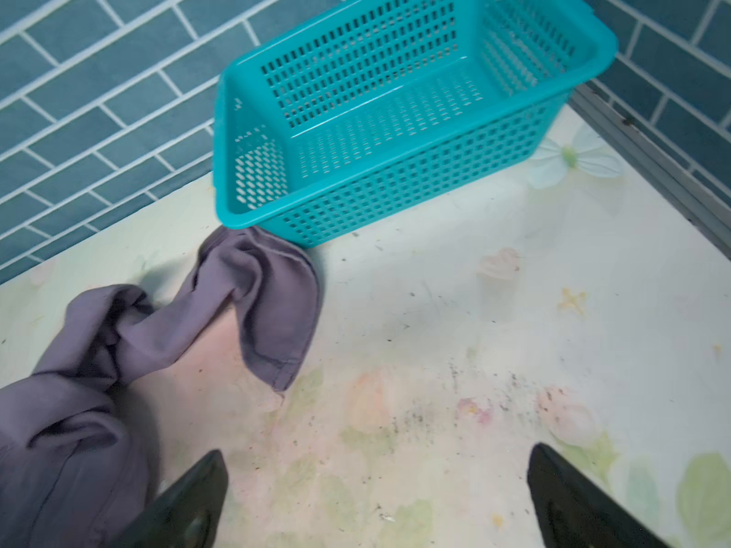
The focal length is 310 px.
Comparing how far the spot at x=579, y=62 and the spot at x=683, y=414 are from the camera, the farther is the spot at x=579, y=62.
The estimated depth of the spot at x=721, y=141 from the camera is 11.3 inches.
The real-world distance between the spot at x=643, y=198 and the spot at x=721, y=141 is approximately 3.7 inches.
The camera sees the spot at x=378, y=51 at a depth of 16.3 inches.
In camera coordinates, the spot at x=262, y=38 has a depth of 16.3 inches.
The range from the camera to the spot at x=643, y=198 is 11.1 inches.
